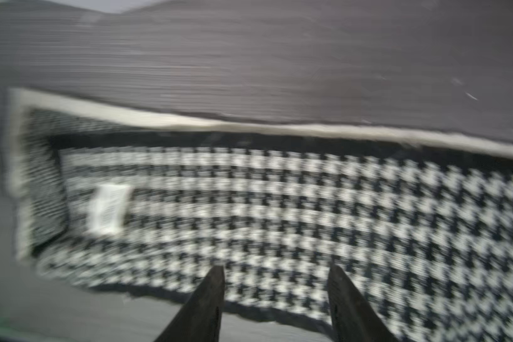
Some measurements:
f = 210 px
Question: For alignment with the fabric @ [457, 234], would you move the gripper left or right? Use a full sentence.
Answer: With respect to the fingers, the fabric @ [457, 234] is located on the right.

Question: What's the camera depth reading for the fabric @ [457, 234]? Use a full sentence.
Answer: The fabric @ [457, 234] lies at roughly 20.4 cm from the camera.

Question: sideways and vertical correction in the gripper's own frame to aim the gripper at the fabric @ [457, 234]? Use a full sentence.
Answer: In the gripper's own frame, pointing the fingers straight at the fabric @ [457, 234] calls for a shift of 16.7 cm right and 6.7 cm down.

